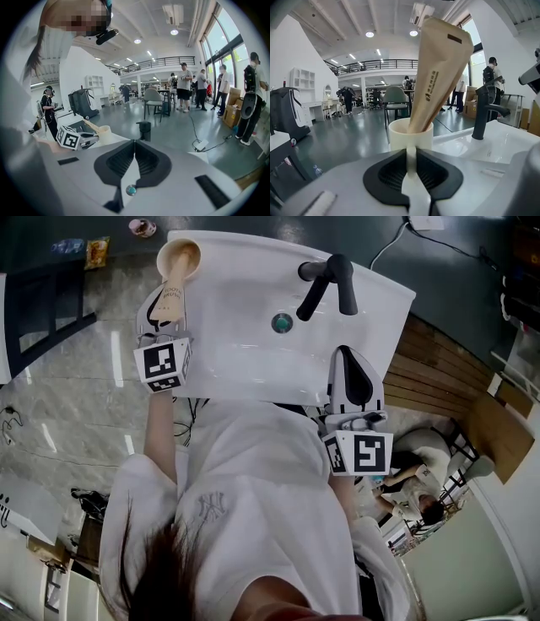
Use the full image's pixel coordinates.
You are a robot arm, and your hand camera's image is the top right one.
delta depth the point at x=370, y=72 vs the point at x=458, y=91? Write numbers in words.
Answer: two hundred ninety-four centimetres
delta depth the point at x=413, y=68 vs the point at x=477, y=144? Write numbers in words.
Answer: five hundred eighty-two centimetres
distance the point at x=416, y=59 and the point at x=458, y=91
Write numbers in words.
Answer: five hundred twenty-five centimetres
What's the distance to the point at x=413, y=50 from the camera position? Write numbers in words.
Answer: five hundred eighty-eight centimetres
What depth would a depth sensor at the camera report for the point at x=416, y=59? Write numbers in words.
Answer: six hundred seven centimetres
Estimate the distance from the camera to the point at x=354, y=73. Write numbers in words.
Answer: five hundred twelve centimetres
